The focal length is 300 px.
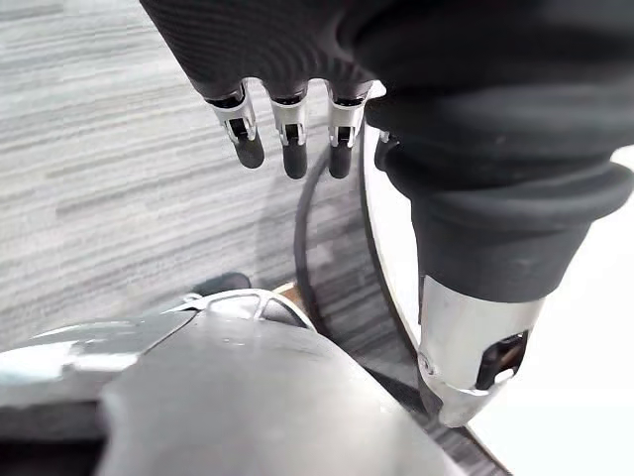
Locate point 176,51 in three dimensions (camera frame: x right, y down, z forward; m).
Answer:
(-0.042, -0.055, 0.085)

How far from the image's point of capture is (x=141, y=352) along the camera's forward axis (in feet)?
0.516

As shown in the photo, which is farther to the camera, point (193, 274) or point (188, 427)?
point (193, 274)

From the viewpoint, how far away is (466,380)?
84mm

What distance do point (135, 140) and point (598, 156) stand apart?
2.175 feet

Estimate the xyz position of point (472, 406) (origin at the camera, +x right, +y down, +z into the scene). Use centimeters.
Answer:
(4.4, 4.8, 9.0)

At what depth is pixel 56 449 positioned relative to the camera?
0.383 ft

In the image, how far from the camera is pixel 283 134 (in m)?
0.171

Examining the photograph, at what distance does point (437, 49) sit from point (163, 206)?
1.899ft

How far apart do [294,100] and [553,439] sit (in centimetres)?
24.0

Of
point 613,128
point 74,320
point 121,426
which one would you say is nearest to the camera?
point 613,128

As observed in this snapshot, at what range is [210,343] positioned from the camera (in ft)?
0.567

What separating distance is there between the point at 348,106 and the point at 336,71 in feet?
0.204

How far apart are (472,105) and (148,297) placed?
0.561 metres

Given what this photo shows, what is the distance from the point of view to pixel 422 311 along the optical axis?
0.284ft

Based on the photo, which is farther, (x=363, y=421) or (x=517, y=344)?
(x=363, y=421)

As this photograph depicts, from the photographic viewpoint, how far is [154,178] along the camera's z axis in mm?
543

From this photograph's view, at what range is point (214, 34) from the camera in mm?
73

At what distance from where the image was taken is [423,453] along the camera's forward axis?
0.154 metres

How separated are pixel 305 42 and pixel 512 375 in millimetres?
101

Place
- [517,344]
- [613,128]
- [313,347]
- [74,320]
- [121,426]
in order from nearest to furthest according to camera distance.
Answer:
[613,128] → [517,344] → [121,426] → [313,347] → [74,320]

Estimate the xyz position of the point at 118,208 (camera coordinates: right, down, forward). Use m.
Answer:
(-0.359, -0.065, 0.519)

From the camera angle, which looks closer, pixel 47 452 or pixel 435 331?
pixel 435 331
